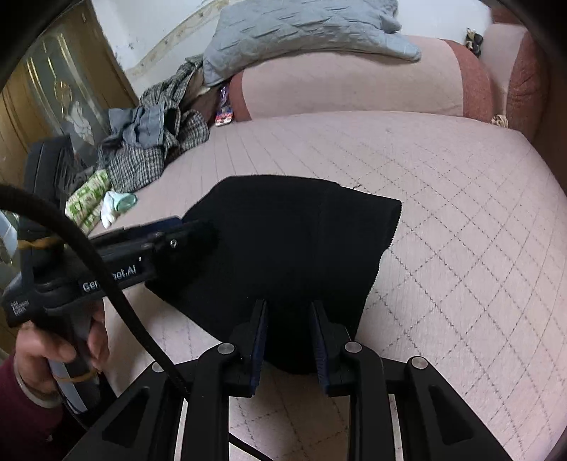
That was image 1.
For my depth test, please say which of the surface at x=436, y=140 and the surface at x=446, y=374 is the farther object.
The surface at x=436, y=140 is farther.

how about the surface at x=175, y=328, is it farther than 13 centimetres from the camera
Yes

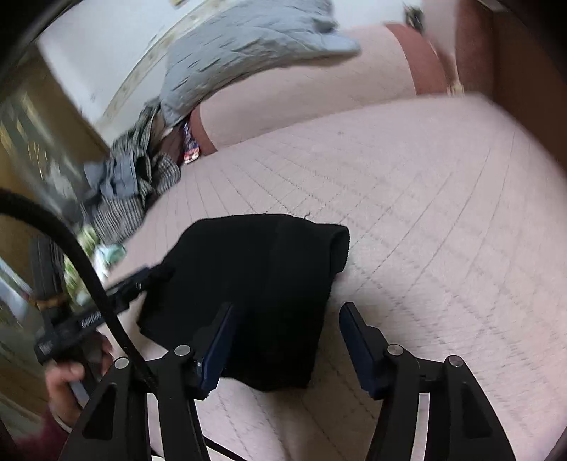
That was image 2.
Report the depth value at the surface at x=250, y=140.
That's 53.7 centimetres.

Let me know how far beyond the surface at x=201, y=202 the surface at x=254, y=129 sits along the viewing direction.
That's about 14.7 centimetres.

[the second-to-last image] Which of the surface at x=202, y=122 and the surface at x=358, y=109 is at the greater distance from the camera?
The more distant is the surface at x=202, y=122.

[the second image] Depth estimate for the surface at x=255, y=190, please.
The surface at x=255, y=190 sits about 34.4 centimetres away.

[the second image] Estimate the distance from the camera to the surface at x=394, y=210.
The depth is 20.1 centimetres.

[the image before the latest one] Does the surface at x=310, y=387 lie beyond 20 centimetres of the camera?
No

